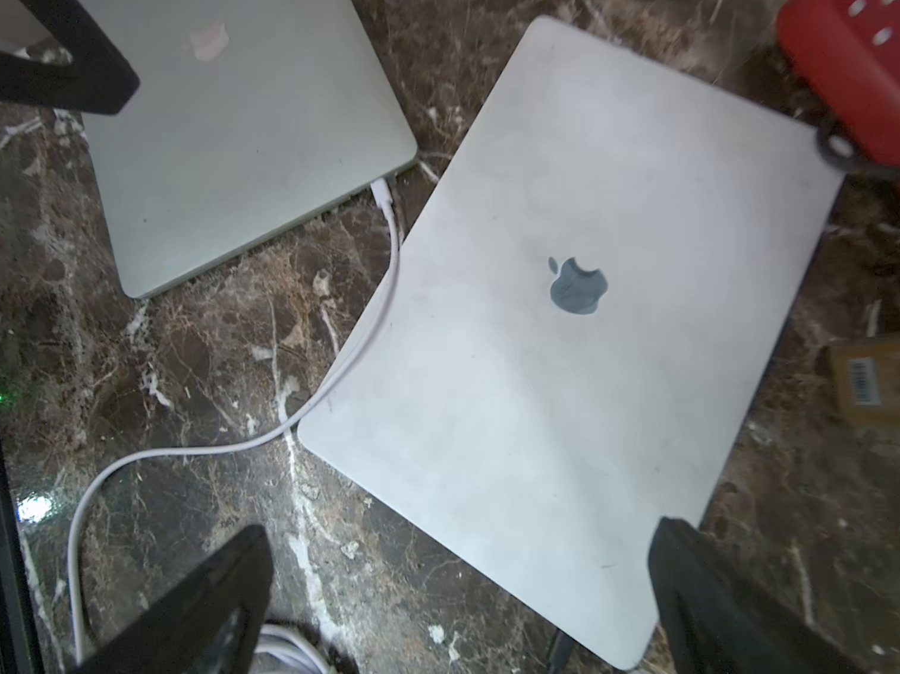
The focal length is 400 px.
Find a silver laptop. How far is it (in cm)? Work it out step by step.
Pixel: (261, 123)
Opposite edges: (86, 131), (379, 64)
Size in the image = √((379 − 86)² + (131 − 64)²) = 301 px
Real size ≈ 21.6 cm
Depth = focal length × real size ÷ size in the image = 400 × 21.6 ÷ 301 = 28.7 cm
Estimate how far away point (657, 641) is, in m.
0.21
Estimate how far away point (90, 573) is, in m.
0.24
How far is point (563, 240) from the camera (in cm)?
23.9
